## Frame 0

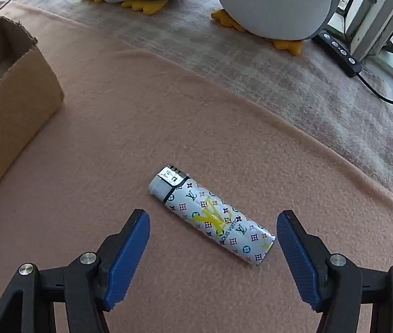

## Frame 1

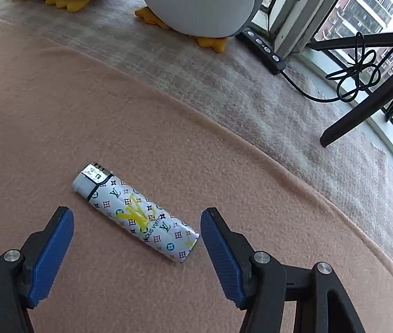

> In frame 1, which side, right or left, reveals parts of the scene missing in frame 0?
right
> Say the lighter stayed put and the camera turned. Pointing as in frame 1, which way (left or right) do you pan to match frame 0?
left
